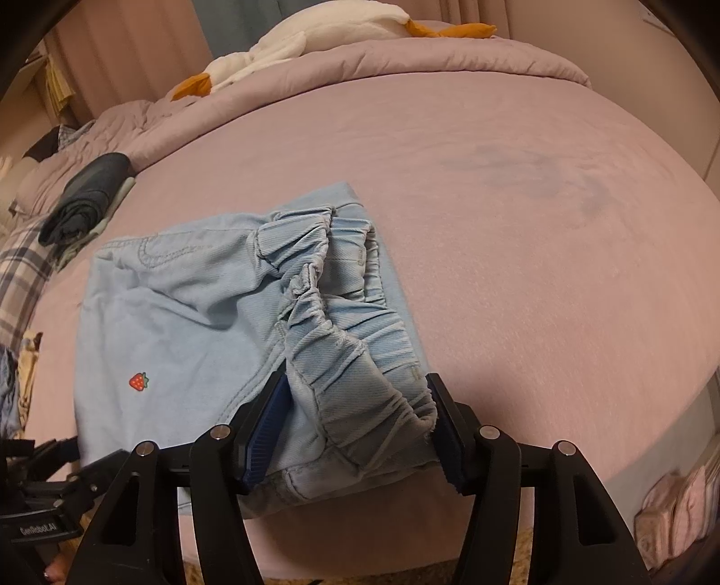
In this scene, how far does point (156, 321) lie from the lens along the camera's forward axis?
13.3 centimetres

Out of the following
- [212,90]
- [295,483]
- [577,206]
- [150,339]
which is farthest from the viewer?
[212,90]

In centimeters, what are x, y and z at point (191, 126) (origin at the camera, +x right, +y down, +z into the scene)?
(-36.6, -39.6, 42.3)

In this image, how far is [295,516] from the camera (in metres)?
0.095

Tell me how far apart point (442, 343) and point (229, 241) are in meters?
0.111

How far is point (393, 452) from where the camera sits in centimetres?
8.6

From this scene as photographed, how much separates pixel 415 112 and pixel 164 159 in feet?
1.809

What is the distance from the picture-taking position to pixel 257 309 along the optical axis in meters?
0.117

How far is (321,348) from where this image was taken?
0.094m

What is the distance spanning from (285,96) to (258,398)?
0.598 m

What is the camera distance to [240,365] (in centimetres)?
12.1

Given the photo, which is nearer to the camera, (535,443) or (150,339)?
(535,443)

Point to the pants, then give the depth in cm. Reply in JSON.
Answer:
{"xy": [189, 315], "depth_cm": 12.9}

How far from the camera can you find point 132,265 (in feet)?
0.421

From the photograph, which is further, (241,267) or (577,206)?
(577,206)

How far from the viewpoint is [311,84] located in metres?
0.428

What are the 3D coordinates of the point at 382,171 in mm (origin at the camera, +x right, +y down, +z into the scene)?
(19, -115, 213)

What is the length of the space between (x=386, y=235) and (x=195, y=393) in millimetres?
144
